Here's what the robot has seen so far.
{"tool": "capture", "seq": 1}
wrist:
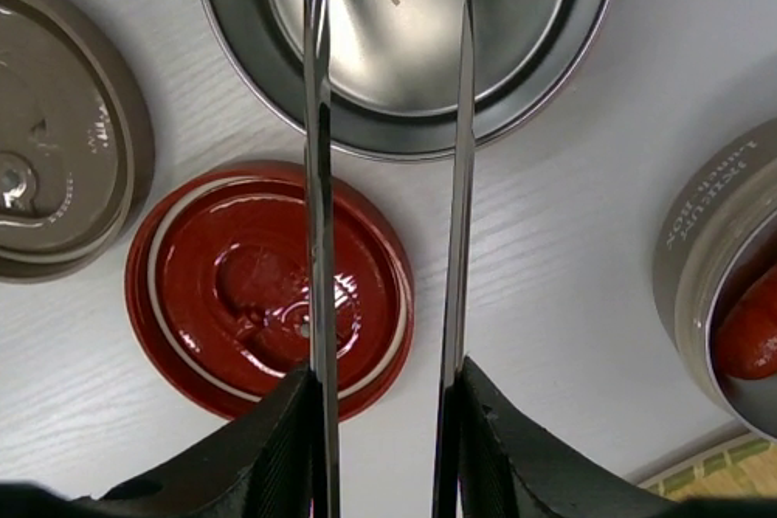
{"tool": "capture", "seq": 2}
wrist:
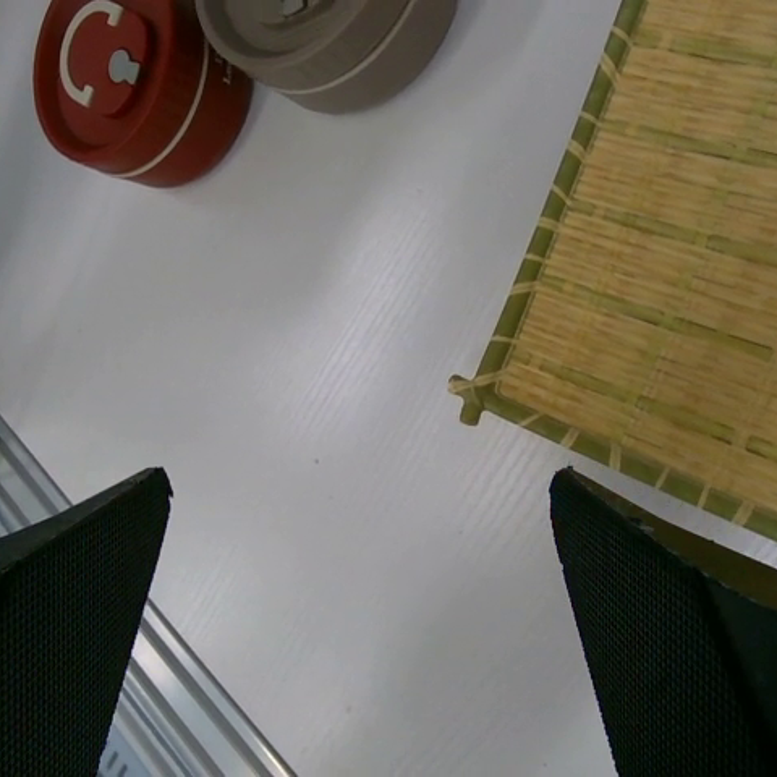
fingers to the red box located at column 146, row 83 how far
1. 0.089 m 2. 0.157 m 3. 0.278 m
3.
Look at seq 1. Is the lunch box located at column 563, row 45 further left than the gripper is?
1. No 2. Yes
1.
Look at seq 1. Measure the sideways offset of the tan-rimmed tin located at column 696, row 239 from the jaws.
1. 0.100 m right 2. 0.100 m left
1.
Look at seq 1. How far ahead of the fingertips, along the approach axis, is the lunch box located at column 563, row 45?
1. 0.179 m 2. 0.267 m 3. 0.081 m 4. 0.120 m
3.
